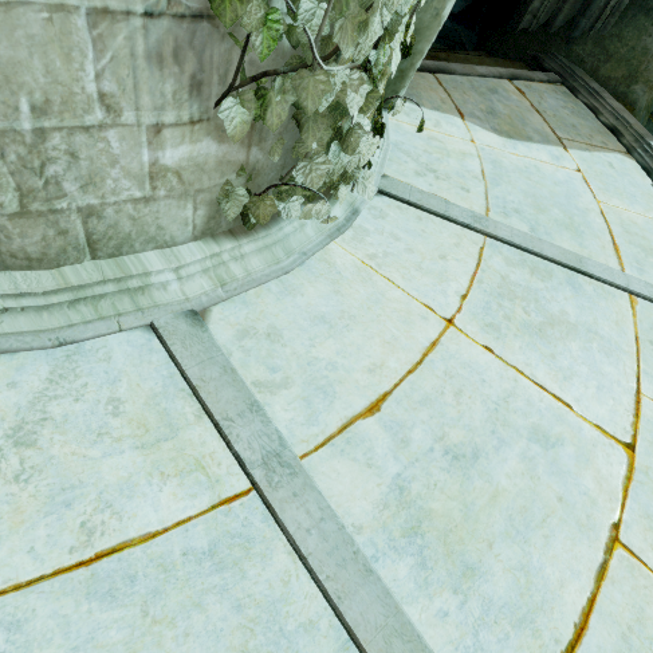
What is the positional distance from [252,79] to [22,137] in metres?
0.90

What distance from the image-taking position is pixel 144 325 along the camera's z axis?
226 centimetres

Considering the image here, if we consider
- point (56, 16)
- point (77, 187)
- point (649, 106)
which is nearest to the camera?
point (56, 16)

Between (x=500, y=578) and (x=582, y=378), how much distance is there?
5.16 feet

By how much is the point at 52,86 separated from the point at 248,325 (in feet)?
4.29

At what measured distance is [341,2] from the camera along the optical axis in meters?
1.78

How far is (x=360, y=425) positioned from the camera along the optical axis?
225cm

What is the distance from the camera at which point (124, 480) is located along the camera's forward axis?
184 cm

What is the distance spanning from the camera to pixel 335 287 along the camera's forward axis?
2.79 meters

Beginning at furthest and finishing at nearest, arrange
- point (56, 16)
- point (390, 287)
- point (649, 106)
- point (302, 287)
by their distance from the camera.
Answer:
point (649, 106)
point (390, 287)
point (302, 287)
point (56, 16)

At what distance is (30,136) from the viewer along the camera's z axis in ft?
5.37

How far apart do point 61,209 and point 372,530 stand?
1963 mm

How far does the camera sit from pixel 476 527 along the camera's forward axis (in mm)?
2077

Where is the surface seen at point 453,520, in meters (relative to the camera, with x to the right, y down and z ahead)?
(0.64, 0.97, 2.07)

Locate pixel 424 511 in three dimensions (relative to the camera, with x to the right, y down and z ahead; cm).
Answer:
(49, 92, 206)

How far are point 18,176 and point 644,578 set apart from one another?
11.3ft

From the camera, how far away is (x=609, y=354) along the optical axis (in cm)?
310

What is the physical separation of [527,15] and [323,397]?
7641mm

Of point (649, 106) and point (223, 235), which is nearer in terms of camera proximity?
point (223, 235)

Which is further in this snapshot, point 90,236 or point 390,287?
point 390,287

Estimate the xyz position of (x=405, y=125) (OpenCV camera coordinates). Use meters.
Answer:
(0.81, -2.01, 4.33)

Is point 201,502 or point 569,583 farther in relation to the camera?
point 569,583

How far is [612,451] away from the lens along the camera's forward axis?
101 inches
